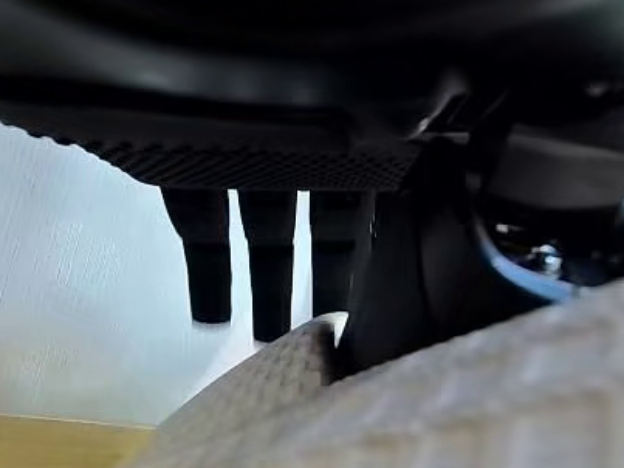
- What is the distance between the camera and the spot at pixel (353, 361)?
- Depth: 0.073 m.
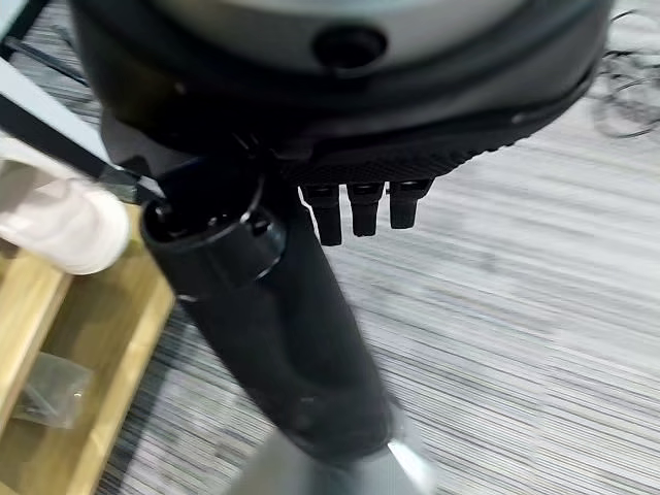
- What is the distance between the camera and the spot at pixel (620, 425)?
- Depth: 0.425 m.
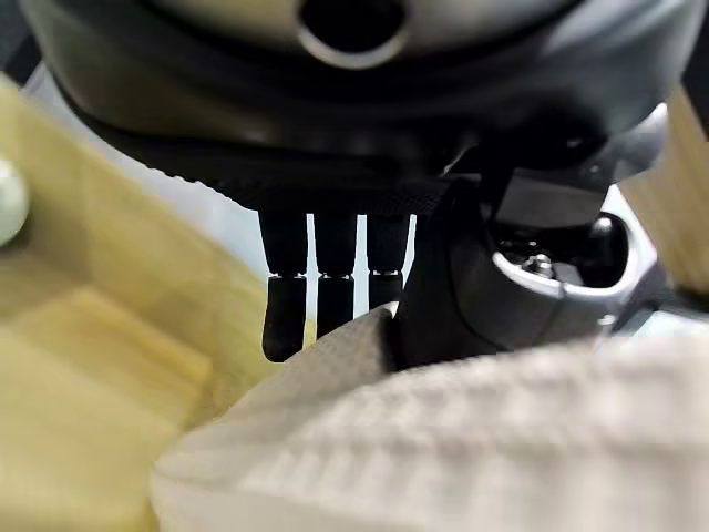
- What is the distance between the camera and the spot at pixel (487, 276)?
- Depth: 0.057 m.
